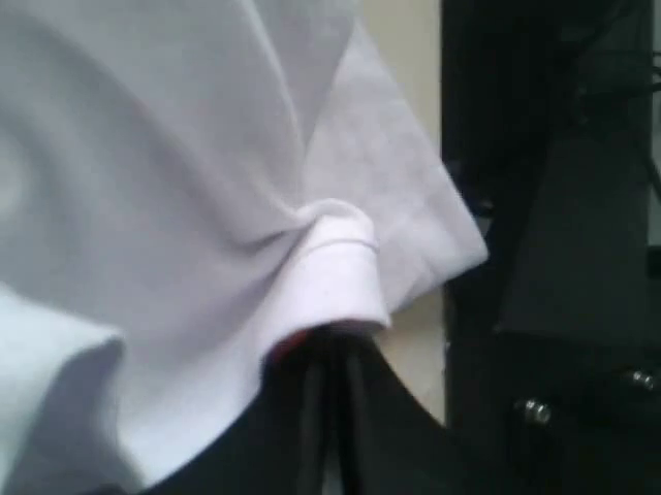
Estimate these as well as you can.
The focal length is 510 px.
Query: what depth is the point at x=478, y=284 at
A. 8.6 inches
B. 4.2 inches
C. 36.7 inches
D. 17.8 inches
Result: A
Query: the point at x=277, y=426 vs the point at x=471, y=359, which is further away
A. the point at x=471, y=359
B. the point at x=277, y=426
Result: A
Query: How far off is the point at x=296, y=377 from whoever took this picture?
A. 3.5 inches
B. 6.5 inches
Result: A
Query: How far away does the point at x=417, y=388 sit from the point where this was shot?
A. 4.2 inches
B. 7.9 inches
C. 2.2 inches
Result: B
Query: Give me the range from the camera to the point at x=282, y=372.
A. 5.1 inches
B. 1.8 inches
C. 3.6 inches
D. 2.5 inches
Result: C
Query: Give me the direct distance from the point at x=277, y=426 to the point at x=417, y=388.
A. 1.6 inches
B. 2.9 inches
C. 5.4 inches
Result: C
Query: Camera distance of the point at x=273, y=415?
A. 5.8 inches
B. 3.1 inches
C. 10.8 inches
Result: B
